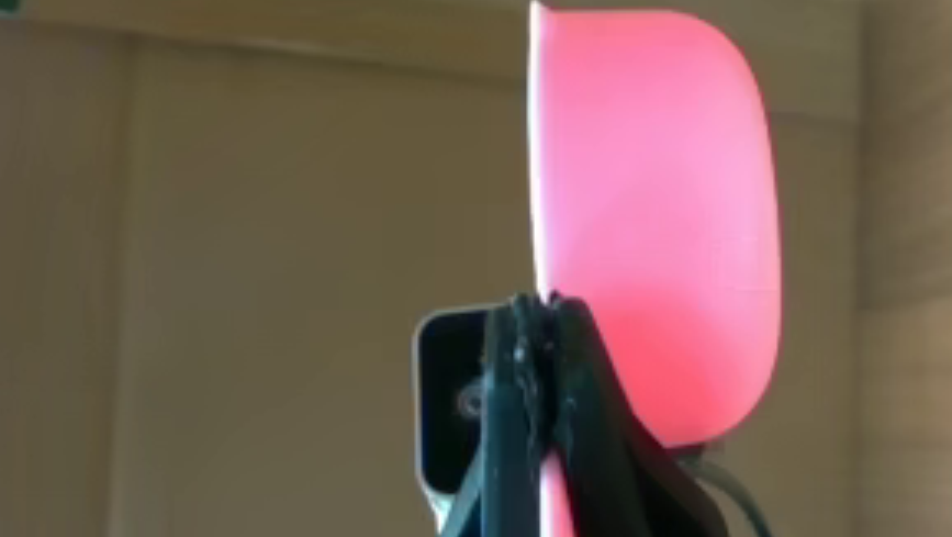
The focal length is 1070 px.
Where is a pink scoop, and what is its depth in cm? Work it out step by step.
Location: (647, 123)
Edge pixels: (655, 11), (655, 433)
Span in the image = 433 - 11 = 422 px
Physical span ≈ 6.1 cm
Depth = focal length × physical span / span in the image = 1070 × 6.1 / 422 = 15.5 cm
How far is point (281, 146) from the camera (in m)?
0.850
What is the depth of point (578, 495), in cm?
11.7
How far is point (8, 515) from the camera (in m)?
0.813
